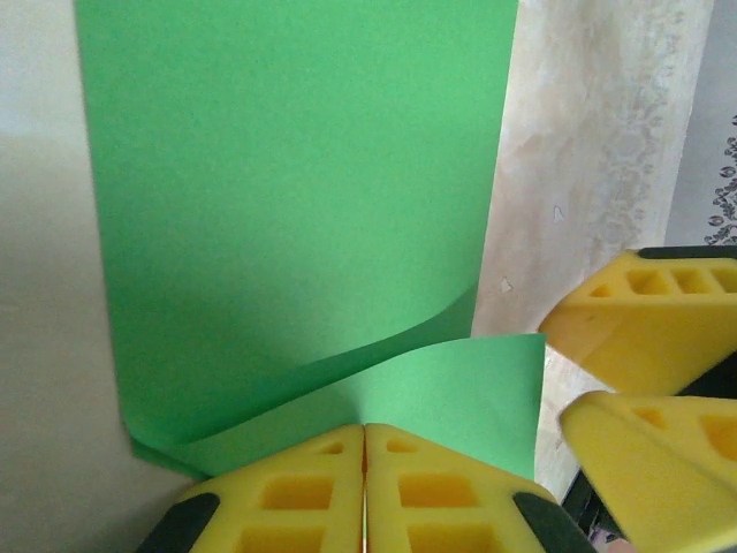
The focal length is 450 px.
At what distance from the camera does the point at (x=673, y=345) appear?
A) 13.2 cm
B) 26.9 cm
A

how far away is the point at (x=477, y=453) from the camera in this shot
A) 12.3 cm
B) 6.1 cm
A

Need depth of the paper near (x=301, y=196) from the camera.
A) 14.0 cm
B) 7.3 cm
B

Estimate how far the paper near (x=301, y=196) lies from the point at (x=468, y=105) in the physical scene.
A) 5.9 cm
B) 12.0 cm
A

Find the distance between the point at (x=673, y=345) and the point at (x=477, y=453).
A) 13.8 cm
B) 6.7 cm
B

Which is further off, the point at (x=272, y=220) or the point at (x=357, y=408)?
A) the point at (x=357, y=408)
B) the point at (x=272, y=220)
A

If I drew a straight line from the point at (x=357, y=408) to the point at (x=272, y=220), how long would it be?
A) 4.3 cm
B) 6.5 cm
A

